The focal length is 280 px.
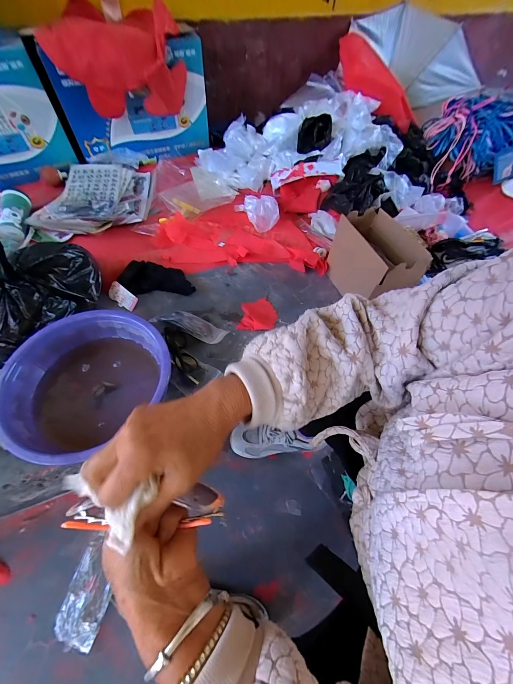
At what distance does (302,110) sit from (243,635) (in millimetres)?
1361

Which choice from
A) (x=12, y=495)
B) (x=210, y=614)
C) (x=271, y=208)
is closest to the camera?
(x=210, y=614)

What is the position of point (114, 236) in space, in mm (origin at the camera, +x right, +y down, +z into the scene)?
(-417, -310, 825)

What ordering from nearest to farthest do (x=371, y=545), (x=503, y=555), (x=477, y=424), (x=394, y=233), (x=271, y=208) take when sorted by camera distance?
(x=503, y=555)
(x=477, y=424)
(x=371, y=545)
(x=394, y=233)
(x=271, y=208)

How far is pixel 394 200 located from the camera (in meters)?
0.93

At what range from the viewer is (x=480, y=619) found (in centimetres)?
14.5

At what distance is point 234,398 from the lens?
0.805 ft

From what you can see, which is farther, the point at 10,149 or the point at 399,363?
the point at 10,149

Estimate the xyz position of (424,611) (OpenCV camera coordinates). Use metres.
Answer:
(0.102, 0.164, 0.171)

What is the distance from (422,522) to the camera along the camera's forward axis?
0.586 feet

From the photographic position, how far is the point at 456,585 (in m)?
0.16

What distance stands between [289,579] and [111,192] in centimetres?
114.7

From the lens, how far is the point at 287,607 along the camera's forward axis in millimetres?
551

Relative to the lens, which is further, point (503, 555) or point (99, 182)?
point (99, 182)

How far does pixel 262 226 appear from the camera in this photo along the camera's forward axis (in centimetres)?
86.7

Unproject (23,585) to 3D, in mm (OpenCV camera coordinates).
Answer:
(-475, 497, 575)

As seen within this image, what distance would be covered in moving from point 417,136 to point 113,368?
1.36 meters

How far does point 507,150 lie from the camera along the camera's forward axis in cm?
104.2

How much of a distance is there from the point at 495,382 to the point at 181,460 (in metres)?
0.21

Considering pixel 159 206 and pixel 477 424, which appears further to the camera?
pixel 159 206

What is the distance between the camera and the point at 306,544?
614mm

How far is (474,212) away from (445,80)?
0.96 metres

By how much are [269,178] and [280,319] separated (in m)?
0.59
